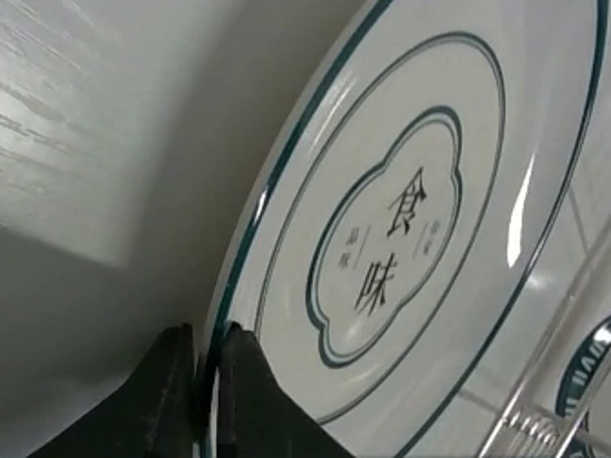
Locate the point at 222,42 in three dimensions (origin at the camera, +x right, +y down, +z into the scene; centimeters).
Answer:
(-1.4, -3.1, 12.0)

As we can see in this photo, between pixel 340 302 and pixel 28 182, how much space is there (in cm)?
11.0

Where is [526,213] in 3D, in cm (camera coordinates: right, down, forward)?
(8.7, -0.6, 29.2)

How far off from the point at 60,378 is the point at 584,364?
0.431 m

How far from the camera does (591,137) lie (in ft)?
1.056

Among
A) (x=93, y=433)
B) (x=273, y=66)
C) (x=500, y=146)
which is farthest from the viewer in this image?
(x=500, y=146)

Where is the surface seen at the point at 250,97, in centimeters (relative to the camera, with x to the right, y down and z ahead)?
(-1.0, -2.4, 13.2)

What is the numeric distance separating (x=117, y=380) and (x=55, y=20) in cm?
7.1

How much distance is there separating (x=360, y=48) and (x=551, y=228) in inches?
7.88

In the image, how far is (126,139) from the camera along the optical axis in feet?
0.369

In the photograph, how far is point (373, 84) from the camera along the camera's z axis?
162 mm

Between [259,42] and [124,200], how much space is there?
1.47 inches

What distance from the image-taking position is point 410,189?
200mm

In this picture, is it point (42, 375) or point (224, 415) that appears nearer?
point (224, 415)

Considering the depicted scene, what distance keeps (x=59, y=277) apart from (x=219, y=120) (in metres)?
0.040

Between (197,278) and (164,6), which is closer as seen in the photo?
(164,6)

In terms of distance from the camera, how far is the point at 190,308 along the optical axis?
14.4cm

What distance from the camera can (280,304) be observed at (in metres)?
0.169

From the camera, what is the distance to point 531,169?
27.5 cm

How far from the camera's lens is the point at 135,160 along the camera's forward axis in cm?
11.6

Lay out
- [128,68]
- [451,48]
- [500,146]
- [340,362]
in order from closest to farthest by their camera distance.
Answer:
[128,68] → [451,48] → [340,362] → [500,146]

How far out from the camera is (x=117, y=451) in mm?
79

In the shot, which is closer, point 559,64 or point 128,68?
point 128,68
